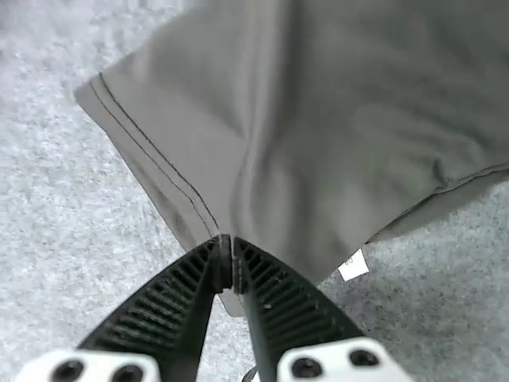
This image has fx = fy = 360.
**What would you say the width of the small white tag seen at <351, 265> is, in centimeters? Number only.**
1.6

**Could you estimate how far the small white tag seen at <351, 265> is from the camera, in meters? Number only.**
0.217

